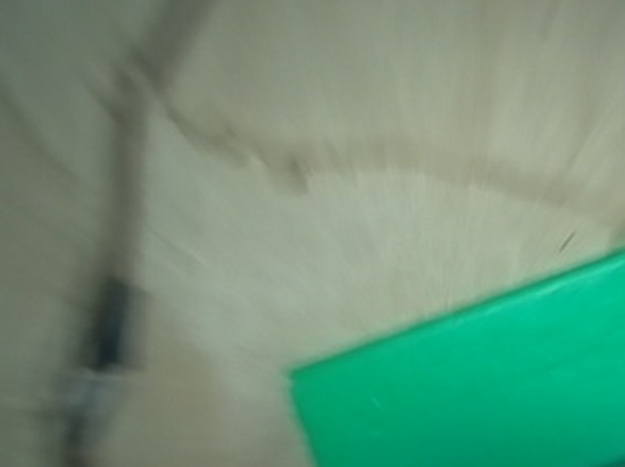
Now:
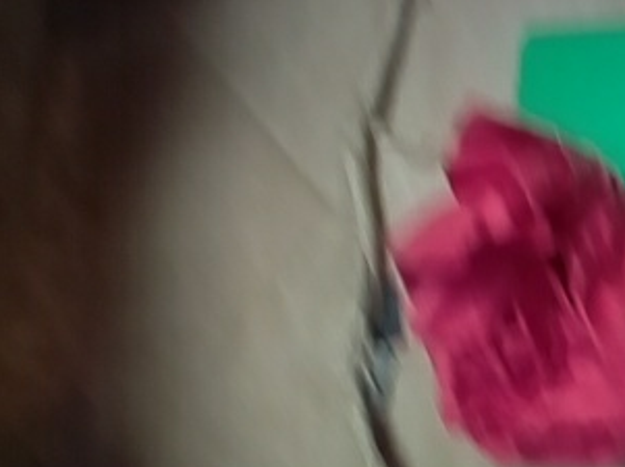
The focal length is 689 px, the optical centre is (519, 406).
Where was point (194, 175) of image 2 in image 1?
out of view
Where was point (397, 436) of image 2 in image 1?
out of view
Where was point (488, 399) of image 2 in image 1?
moved
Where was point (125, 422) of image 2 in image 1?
out of view
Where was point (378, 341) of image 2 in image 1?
[97, 362]
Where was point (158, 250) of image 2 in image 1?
out of view
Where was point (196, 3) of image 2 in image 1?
out of view
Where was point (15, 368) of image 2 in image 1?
out of view
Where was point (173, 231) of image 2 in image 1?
out of view
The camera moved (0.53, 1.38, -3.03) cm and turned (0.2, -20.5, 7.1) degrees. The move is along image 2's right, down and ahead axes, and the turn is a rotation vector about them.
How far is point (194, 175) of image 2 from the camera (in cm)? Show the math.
In image 1: out of view, so can't triangulate
Estimated depth: about 16.7 cm
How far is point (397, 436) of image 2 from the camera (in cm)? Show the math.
In image 1: out of view, so can't triangulate
Estimated depth: about 15.4 cm
